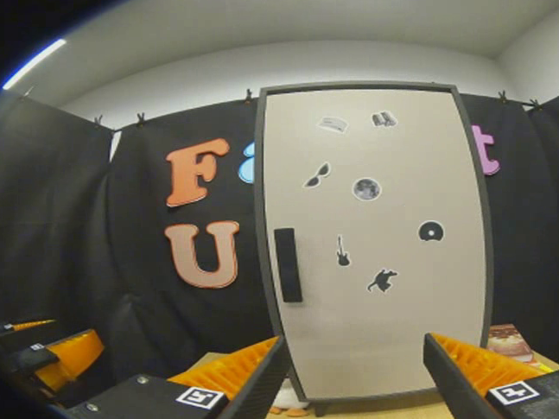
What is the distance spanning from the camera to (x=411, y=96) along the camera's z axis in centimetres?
45.7

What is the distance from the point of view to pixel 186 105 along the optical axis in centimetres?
187.1

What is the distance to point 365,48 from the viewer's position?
1.74m

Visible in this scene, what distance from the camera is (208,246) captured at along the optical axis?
104.2 cm

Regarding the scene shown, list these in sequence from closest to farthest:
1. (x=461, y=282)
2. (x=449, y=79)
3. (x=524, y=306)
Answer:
(x=461, y=282) → (x=524, y=306) → (x=449, y=79)

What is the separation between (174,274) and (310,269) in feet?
2.69

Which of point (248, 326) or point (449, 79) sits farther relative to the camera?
point (449, 79)

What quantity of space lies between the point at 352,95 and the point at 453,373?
1.735 feet

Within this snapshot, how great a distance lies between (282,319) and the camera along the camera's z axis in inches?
17.73

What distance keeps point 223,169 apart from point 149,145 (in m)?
0.46

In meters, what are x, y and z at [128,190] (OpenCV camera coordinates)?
(-0.720, -0.115, 1.151)

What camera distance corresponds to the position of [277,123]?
1.639ft

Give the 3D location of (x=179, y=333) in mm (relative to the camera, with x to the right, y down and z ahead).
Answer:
(-477, 582, 1046)

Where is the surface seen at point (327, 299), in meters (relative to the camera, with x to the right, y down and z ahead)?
(0.074, 0.169, 0.429)

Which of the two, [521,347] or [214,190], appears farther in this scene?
[214,190]

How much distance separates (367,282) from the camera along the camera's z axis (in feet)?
1.36

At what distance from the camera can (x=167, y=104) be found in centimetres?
191.1

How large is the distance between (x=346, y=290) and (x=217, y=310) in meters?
0.77

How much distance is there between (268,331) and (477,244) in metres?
0.87

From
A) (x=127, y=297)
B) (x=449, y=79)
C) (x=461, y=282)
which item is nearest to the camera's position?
(x=461, y=282)

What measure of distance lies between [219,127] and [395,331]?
1.08 m

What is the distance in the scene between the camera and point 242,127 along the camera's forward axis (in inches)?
44.04

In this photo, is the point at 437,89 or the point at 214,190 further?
the point at 214,190
